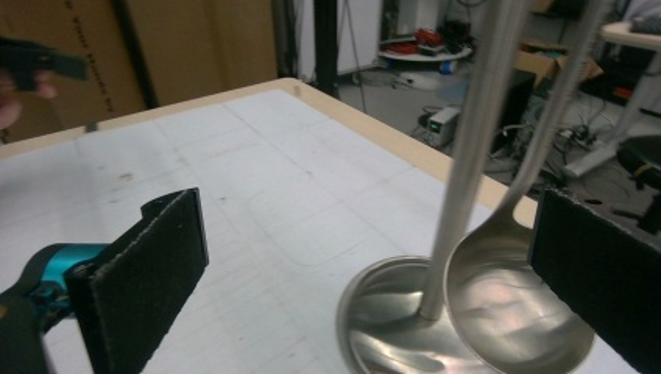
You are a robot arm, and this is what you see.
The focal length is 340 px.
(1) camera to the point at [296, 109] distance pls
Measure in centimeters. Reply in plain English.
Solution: About 64.4 centimetres from the camera.
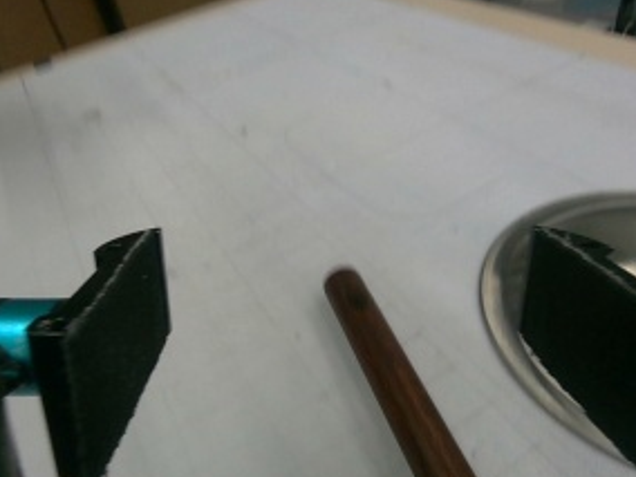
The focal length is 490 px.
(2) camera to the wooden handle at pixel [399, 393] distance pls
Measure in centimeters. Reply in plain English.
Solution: About 17.1 centimetres from the camera.
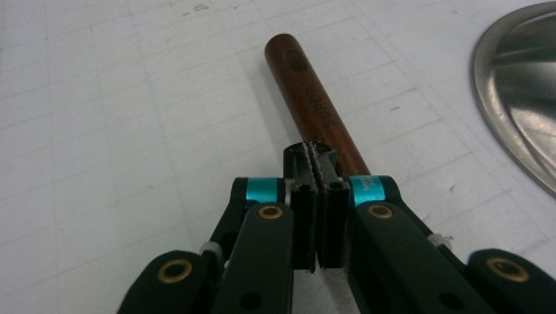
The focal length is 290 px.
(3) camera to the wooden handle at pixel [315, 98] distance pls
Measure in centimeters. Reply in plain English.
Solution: About 11.6 centimetres from the camera.
